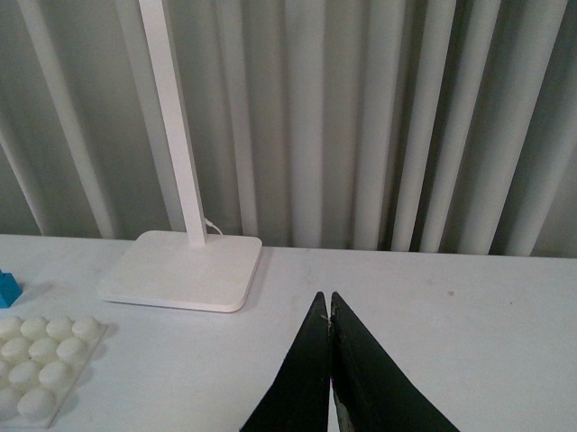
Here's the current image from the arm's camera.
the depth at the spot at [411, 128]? Roughly 494 millimetres.
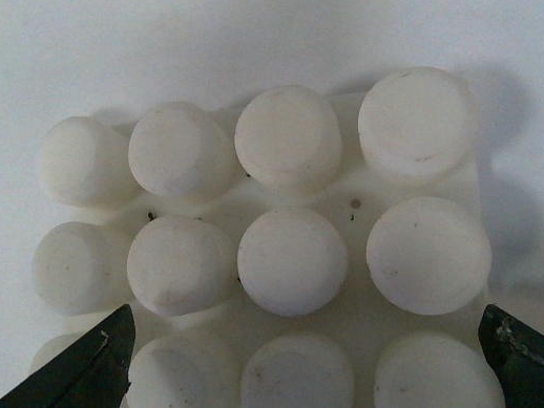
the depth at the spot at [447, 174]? Roughly 97 millimetres.
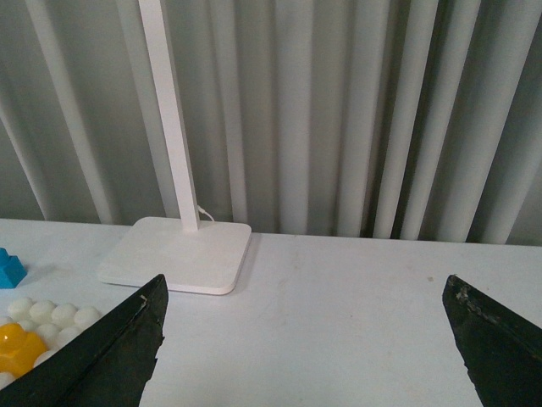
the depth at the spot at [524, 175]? Roughly 482 millimetres.
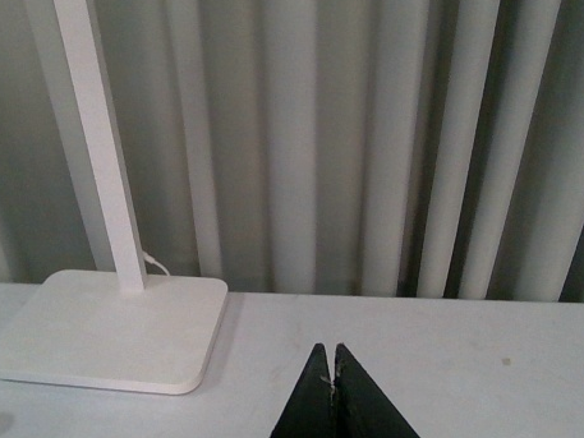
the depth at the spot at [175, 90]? Roughly 521 millimetres.
